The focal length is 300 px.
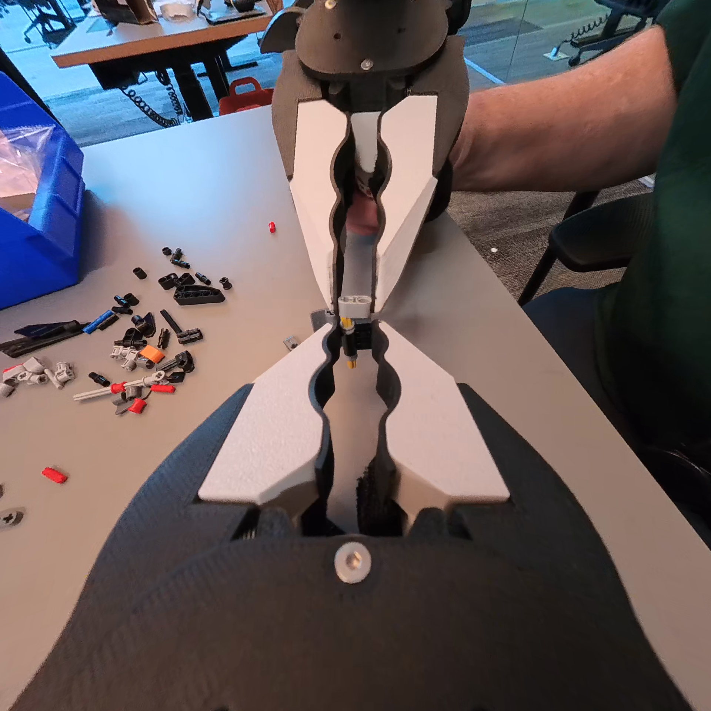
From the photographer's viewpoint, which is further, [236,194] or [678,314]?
[236,194]

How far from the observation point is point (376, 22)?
14.1cm

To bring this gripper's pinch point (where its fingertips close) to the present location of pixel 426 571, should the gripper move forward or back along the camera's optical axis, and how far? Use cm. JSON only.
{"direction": "back", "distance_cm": 10.4}

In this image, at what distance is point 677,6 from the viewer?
19.9cm

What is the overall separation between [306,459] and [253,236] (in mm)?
266

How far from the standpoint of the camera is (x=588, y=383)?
25.6 cm

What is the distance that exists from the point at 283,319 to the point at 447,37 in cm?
17.9

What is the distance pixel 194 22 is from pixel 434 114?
5.160ft

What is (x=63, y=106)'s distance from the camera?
2602mm

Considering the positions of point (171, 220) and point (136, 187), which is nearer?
point (171, 220)

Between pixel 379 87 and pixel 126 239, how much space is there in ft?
0.936

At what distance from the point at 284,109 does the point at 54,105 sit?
4167 millimetres

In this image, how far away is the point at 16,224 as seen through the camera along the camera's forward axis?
213 millimetres

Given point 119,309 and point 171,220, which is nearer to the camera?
point 119,309

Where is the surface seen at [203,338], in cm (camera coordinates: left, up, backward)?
(11.4, 1.3, -22.4)

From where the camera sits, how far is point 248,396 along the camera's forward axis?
0.090 metres

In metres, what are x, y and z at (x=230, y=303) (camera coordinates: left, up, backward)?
(0.100, 0.042, -0.240)

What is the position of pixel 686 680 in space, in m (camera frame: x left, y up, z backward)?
(-0.128, -0.125, -0.115)

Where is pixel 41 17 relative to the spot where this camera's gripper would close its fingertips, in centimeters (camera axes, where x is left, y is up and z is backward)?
(373.7, 400.4, -339.6)

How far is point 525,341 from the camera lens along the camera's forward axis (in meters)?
0.198

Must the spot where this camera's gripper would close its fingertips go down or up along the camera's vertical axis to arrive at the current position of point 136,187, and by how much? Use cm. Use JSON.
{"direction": "up", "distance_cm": 18.2}

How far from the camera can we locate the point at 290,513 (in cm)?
7.0

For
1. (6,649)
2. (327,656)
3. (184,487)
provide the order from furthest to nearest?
(6,649) → (184,487) → (327,656)

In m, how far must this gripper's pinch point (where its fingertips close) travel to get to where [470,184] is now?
0.189

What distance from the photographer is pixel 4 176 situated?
0.285 m

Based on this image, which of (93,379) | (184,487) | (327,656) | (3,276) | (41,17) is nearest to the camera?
(327,656)

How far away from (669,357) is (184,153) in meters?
0.524
